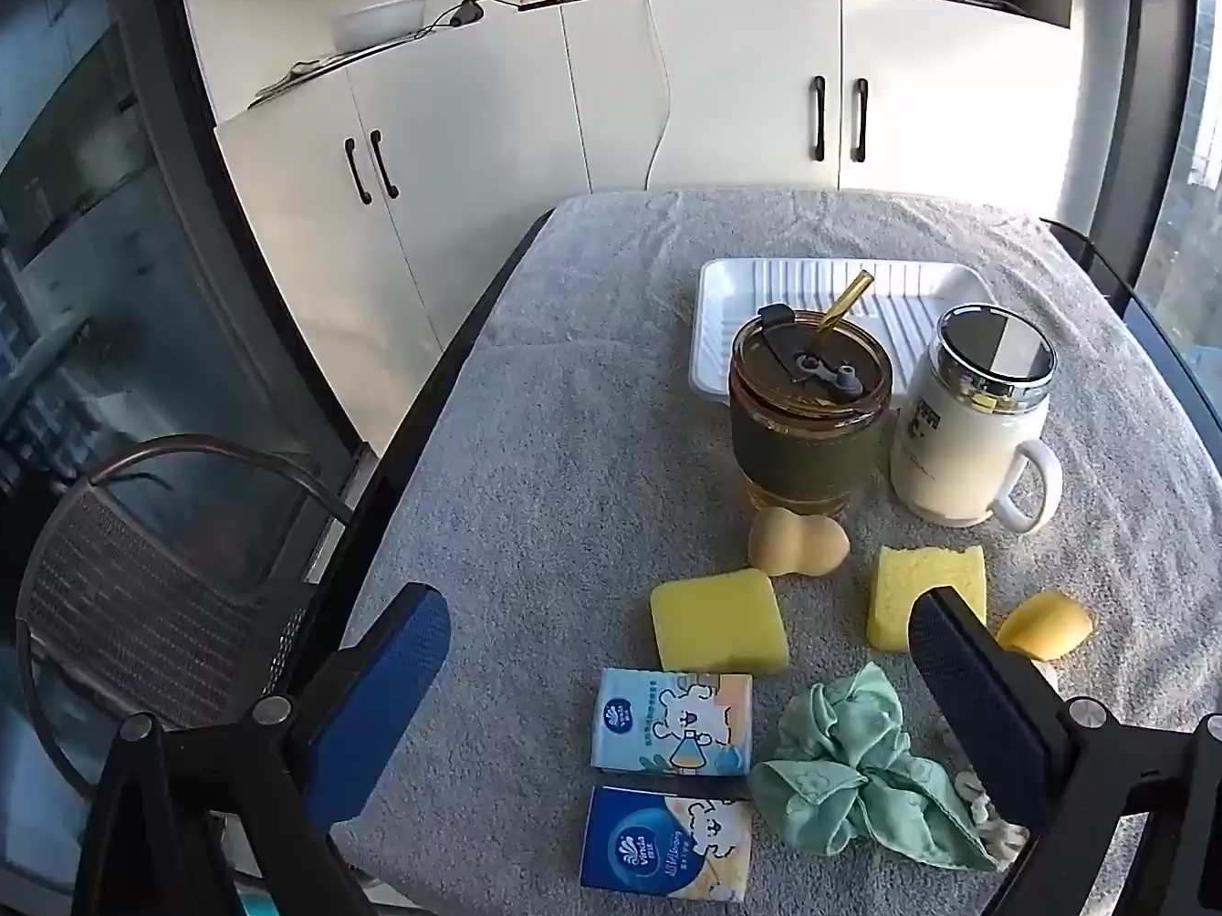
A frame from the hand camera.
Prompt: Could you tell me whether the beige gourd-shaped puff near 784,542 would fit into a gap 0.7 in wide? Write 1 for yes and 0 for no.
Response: 0

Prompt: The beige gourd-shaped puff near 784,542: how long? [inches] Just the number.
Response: 2.3

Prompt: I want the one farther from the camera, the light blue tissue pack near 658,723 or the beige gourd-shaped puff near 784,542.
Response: beige gourd-shaped puff

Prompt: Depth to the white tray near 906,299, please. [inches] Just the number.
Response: 19.7

